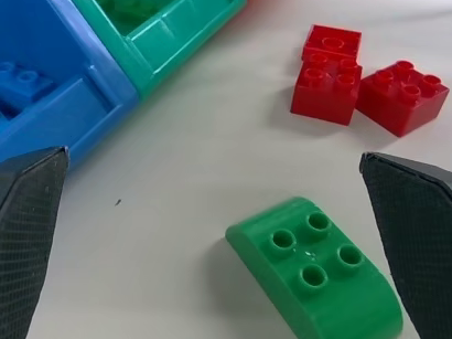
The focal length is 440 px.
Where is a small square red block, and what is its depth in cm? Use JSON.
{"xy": [333, 42], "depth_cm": 26.0}
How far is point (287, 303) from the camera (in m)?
0.143
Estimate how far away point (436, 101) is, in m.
0.215
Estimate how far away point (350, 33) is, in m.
0.265
